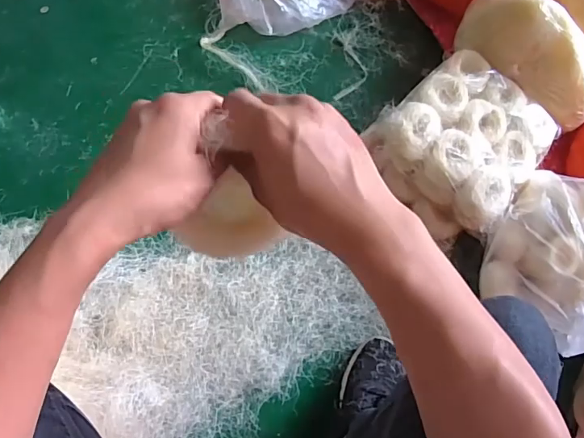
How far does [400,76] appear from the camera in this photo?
3.467 ft

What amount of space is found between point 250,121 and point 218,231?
104 millimetres

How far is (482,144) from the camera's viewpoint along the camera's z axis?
82.1cm

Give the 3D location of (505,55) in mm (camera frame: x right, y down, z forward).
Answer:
(452, -341, 921)

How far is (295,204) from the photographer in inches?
11.74

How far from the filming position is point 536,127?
0.85 meters

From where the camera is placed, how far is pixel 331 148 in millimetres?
302

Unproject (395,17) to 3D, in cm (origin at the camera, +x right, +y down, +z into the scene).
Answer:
(26.3, -48.3, 110.9)

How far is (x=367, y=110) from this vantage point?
3.367 feet

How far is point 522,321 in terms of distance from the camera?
0.36 m

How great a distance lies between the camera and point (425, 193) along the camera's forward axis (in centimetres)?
88.0

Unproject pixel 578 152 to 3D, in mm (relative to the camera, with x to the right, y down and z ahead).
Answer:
(643, -160, 964)

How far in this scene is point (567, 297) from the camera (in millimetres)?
736

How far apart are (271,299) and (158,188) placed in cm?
57.6
